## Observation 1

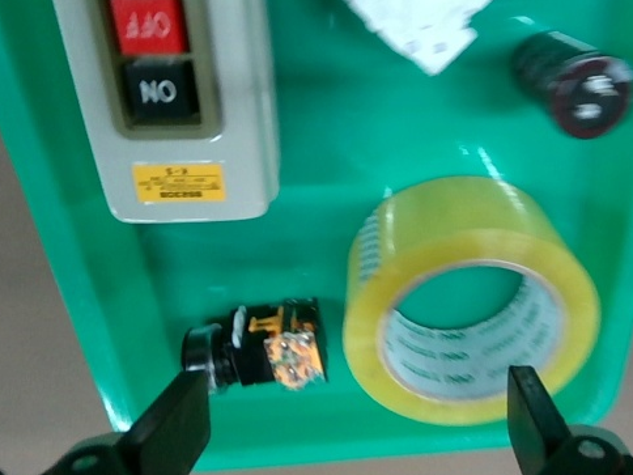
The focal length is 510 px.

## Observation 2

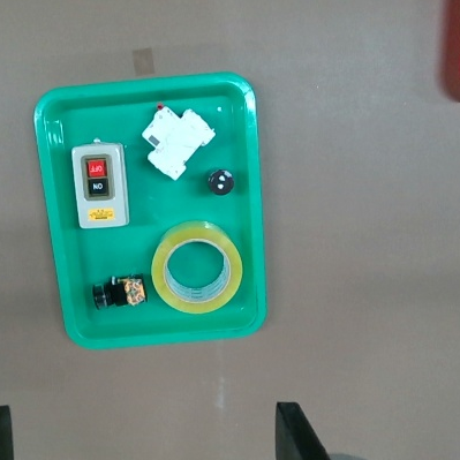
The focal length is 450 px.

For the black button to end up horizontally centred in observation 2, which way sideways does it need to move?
right

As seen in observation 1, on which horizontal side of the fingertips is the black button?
right

